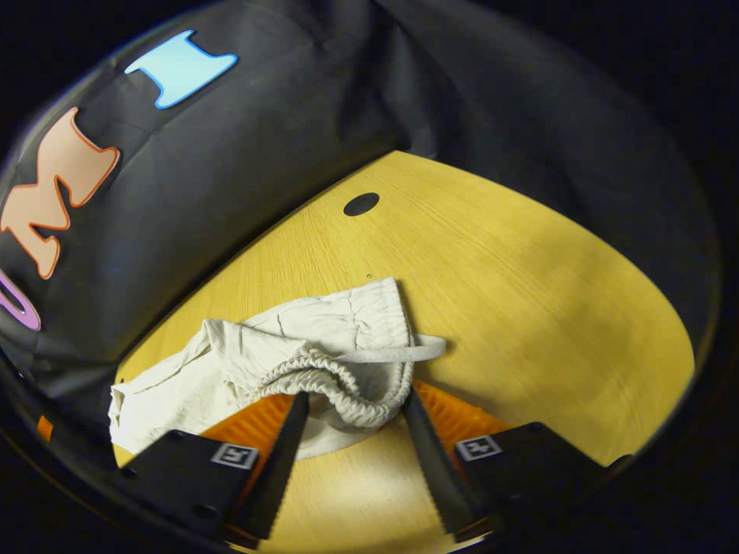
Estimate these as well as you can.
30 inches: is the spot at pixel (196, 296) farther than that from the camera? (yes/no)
No

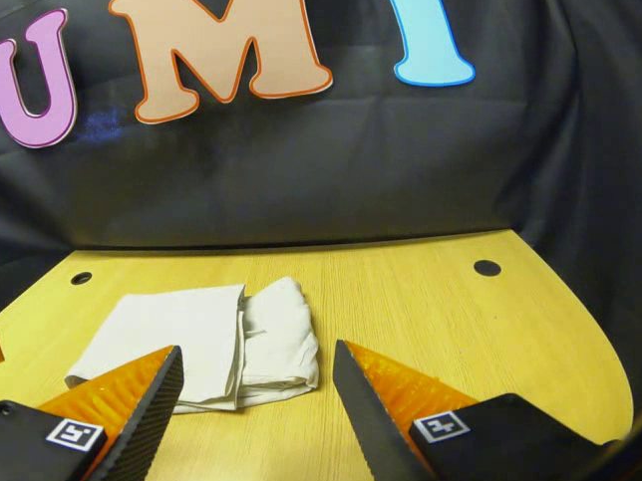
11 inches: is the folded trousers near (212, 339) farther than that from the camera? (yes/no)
Yes

